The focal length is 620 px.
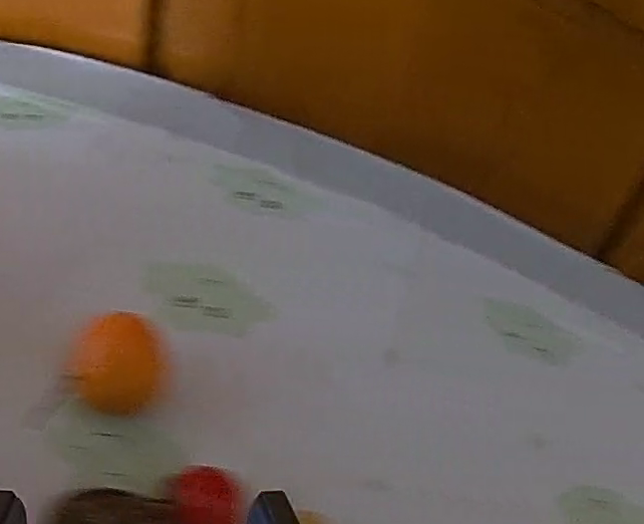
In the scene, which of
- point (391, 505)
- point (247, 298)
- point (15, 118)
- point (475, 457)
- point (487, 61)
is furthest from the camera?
point (487, 61)

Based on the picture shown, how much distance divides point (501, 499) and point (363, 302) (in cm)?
12.6

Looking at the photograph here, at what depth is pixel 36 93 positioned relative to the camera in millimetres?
393

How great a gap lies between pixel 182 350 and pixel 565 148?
32.0cm

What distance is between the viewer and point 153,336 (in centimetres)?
23.3

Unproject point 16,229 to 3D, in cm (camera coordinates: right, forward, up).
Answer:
(-15.9, 29.5, 2.0)

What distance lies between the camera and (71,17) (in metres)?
0.450

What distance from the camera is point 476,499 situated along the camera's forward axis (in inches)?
10.55

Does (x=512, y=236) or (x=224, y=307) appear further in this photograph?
(x=512, y=236)

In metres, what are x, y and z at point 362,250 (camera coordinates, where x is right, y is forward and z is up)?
(0.024, 0.364, 0.007)

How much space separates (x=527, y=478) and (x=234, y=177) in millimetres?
242

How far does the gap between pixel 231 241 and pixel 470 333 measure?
0.145 meters

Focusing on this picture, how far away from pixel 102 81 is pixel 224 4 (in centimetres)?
10.8

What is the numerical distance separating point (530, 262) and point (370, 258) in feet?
0.422

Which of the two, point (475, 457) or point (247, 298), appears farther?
point (247, 298)

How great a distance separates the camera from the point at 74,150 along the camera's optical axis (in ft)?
1.169

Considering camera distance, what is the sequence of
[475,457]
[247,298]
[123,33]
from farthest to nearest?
[123,33] → [247,298] → [475,457]

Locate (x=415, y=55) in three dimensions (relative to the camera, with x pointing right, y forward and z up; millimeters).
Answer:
(73, 420, 145)

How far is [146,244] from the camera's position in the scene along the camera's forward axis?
0.316m

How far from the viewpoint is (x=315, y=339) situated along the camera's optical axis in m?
0.305

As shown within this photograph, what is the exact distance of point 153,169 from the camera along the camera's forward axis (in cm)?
36.3

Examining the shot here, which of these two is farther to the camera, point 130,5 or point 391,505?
point 130,5

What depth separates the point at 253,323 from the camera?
30.0cm
